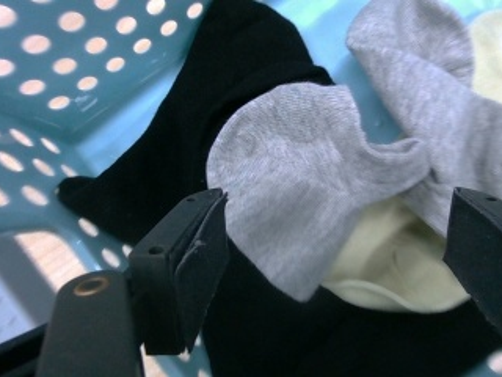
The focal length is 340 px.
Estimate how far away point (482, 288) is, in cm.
8.3
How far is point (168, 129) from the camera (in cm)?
15.8
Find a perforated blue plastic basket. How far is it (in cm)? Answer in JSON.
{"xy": [76, 60], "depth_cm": 13.9}
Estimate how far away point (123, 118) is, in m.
0.17
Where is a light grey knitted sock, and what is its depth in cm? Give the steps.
Position in the image: (300, 172)
Edge pixels: (238, 110), (354, 220)
Size in pixels = sqrt((354 - 238)**2 + (220 - 110)**2) = 160 px
Actual size ~ 6.5 cm
Distance = focal length * actual size / size in pixels = 340 * 6.5 / 160 = 13.8 cm
